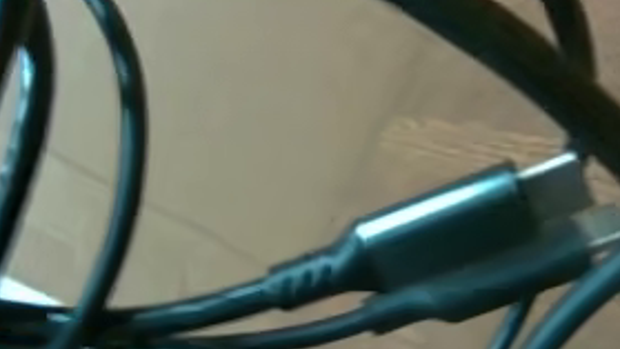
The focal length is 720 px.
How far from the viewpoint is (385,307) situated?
0.091 meters

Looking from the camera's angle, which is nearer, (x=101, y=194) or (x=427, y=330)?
(x=427, y=330)

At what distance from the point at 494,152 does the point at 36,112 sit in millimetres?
477

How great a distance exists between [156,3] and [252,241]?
0.928 ft

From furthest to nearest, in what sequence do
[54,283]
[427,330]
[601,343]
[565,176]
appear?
[54,283], [427,330], [601,343], [565,176]

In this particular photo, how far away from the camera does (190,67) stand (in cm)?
82.2

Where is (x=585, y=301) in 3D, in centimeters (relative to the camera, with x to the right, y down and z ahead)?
(2.9, 1.3, 7.4)

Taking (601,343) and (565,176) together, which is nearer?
(565,176)

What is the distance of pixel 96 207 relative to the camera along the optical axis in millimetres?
811

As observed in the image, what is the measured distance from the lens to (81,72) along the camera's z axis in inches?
31.55

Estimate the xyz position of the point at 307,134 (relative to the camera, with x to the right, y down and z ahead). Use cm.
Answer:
(-0.2, -4.4, 85.5)

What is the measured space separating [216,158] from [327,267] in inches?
29.58

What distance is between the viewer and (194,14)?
82.0 centimetres

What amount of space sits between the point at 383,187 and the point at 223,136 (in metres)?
0.205

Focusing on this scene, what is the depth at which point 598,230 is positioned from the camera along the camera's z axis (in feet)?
0.263

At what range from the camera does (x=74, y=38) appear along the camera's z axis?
2.616 ft

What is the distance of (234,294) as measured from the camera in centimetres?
9.7

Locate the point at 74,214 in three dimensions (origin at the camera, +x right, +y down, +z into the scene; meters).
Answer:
(-0.261, 0.046, 0.807)

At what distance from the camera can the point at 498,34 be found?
0.189 feet

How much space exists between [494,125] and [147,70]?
411mm

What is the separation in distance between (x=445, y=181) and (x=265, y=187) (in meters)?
0.295

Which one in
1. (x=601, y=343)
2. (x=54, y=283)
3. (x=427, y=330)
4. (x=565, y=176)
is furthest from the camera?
(x=54, y=283)
